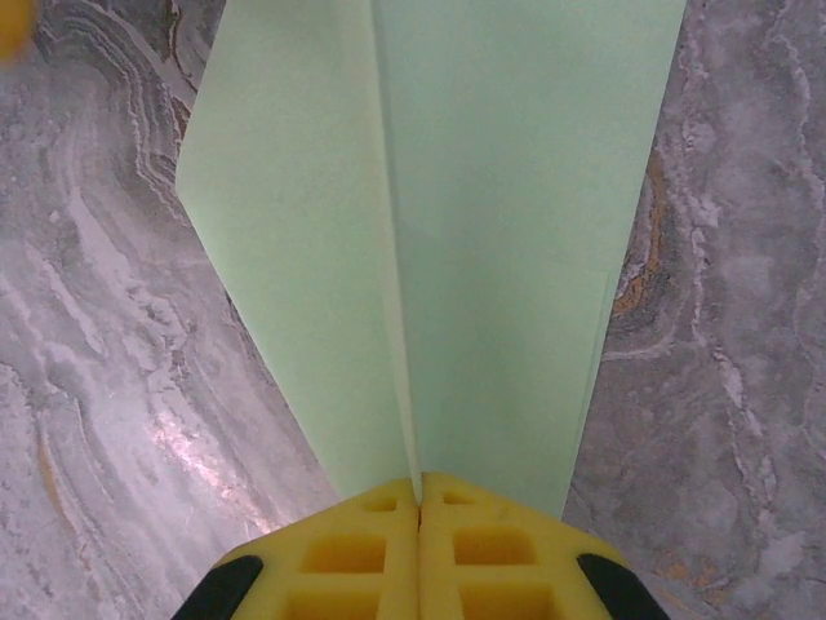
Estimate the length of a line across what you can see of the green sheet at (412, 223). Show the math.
Physical span ≈ 9.7 cm
Endpoints: (179, 168), (617, 273)
Span in the image = √((617 - 179)² + (273 - 168)²) = 450 px
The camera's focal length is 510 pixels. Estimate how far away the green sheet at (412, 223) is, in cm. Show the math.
Depth = focal length · physical span / span in the image = 510 · 9.7 / 450 = 11.0 cm
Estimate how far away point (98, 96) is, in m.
0.12
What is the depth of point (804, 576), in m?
0.09
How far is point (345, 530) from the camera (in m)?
0.07
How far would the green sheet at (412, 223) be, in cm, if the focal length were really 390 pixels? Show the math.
Depth = focal length · physical span / span in the image = 390 · 9.7 / 450 = 8.4 cm
